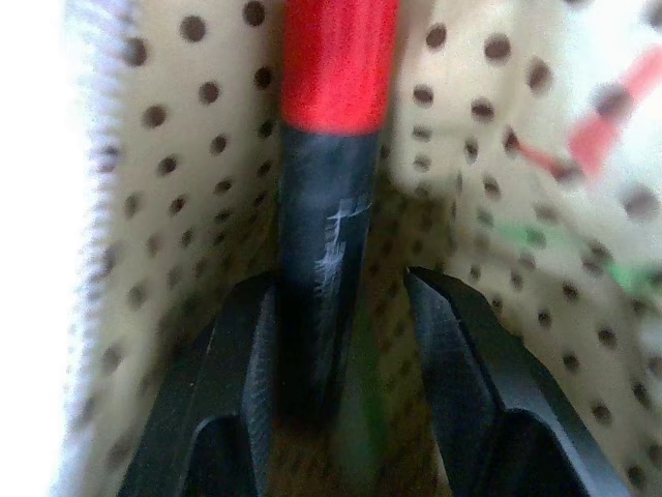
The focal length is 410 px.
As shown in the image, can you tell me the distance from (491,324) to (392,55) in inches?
2.17

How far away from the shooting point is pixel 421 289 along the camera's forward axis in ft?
0.294

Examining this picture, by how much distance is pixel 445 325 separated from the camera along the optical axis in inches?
3.09

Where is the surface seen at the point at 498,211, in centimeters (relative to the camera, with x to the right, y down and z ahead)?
(4.1, -0.9, 9.6)

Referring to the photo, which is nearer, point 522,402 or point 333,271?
point 522,402

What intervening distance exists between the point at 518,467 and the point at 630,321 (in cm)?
4.1

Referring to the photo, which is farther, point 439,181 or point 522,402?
point 439,181

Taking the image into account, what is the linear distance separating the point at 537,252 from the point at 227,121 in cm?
7.4

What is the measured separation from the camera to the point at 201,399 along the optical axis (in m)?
0.060

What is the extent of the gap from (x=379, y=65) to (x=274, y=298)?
0.050 meters

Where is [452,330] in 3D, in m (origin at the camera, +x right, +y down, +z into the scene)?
(0.023, 0.015, 0.075)

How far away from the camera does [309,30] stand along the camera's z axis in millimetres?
67

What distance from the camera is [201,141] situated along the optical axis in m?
0.078

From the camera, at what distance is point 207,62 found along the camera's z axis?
7.1cm

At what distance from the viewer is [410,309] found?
4.13 inches

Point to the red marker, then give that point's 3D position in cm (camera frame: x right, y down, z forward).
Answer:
(336, 62), at (0.2, -3.1, 6.8)

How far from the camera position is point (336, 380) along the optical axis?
99mm
